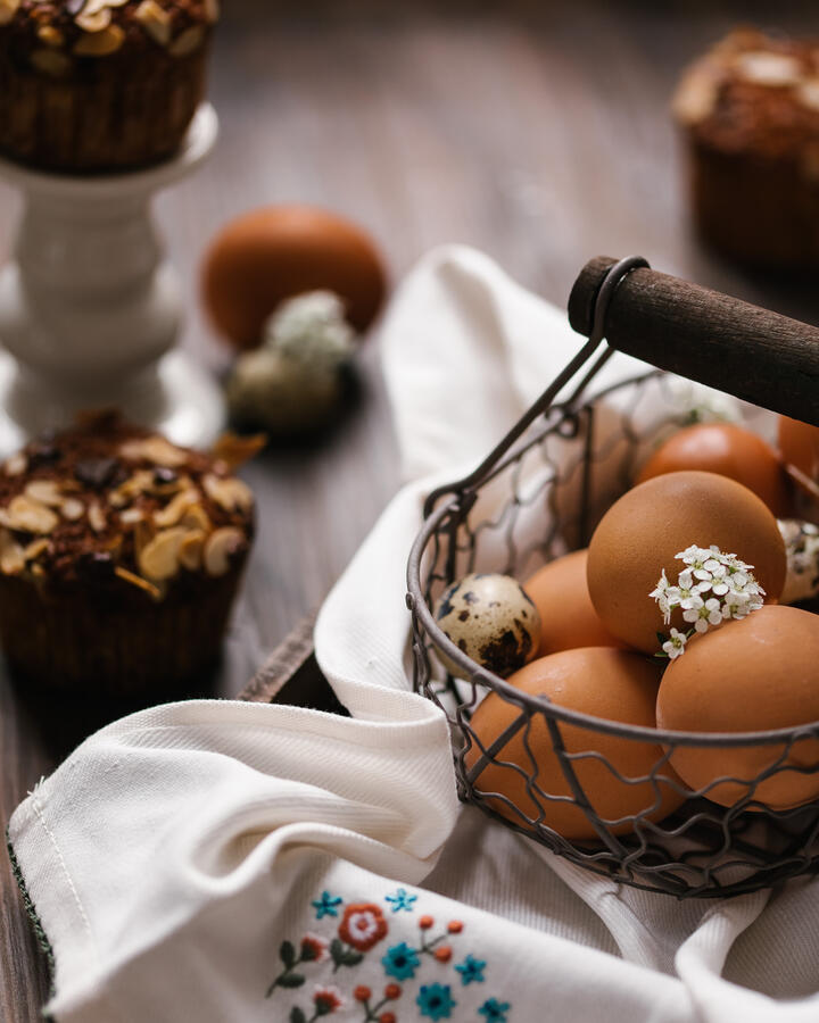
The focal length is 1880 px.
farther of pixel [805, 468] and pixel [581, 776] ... Pixel [805, 468]
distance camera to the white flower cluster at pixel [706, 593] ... 44.0 centimetres
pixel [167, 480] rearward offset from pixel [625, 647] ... 9.3 centimetres
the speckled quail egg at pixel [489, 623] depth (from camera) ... 46.2 centimetres
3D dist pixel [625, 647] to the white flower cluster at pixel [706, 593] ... 3.0 centimetres
